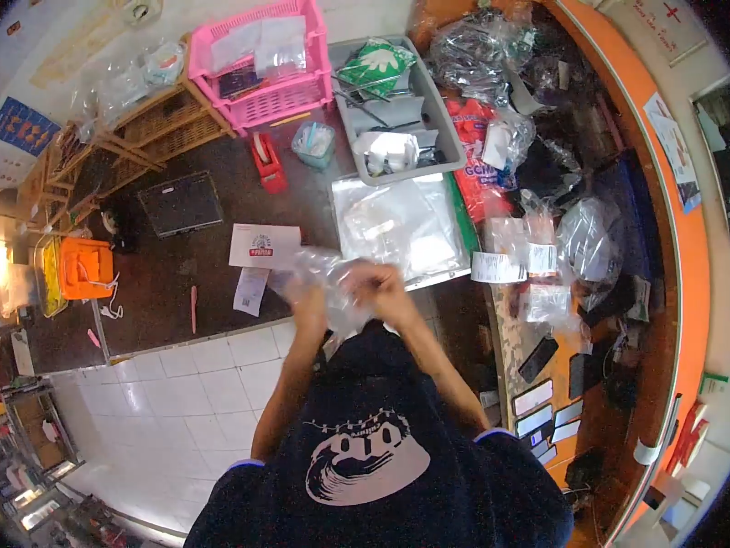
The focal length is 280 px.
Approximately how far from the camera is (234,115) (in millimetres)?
690

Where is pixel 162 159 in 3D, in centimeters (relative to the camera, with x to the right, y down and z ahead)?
(-64.0, -36.6, 66.4)

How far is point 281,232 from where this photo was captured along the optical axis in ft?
2.138

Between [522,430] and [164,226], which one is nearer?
[164,226]

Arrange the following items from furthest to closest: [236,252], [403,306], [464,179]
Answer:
1. [464,179]
2. [236,252]
3. [403,306]

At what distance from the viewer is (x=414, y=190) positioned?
71.1cm

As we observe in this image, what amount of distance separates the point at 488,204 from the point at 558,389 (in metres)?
0.715

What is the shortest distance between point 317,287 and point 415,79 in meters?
0.732

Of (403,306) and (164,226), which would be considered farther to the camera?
(164,226)

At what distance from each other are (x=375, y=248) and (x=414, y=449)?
552 millimetres

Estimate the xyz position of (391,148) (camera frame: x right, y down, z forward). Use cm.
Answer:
(7.0, -32.4, 67.4)

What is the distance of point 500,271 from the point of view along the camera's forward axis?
687mm

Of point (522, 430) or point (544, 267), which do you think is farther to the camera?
point (522, 430)

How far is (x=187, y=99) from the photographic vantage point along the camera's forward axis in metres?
0.536

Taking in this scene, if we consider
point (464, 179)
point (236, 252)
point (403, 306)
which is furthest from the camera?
point (464, 179)

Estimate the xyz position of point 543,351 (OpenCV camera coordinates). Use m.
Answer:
(0.591, 0.256, 0.763)

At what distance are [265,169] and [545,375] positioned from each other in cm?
108.2

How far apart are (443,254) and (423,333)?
34.3cm

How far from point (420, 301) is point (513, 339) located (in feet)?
2.451

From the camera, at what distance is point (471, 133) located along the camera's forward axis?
28.22 inches

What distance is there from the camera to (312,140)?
64.2 cm

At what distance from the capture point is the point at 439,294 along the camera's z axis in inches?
58.73

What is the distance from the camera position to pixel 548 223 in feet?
2.120
